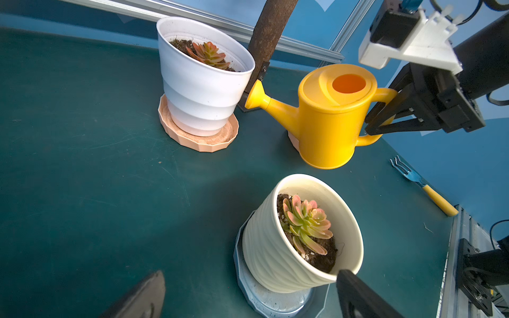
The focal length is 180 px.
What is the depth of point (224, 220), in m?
0.236
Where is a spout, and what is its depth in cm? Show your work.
Pixel: (285, 113)
Edge pixels: (249, 92), (297, 121)
Apparent size = √((297 − 249)² + (121 − 92)²) = 56 px
True size ≈ 8.5 cm
Distance from the camera = focal length × true size ÷ apparent size = 180 × 8.5 ÷ 56 = 27.3 cm
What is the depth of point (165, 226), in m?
0.205
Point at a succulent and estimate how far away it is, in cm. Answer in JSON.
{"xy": [207, 55], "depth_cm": 24.3}
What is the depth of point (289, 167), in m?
0.346
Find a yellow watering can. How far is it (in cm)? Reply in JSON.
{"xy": [315, 125], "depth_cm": 24.7}
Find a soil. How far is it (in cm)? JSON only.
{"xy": [322, 262], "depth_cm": 18.1}
